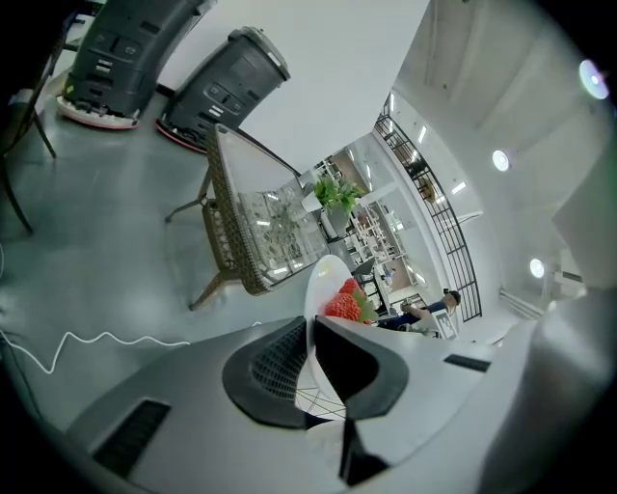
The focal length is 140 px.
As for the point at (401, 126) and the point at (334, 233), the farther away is the point at (401, 126).
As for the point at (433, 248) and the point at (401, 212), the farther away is the point at (401, 212).
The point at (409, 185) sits three hundred ninety centimetres from the camera.
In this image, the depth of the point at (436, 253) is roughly three hundred sixty-four centimetres.
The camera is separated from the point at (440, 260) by three hundred fifty-nine centimetres.
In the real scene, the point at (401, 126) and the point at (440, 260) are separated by five hundred two centimetres, point to point.
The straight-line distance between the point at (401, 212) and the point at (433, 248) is one hundred fifty-two centimetres.
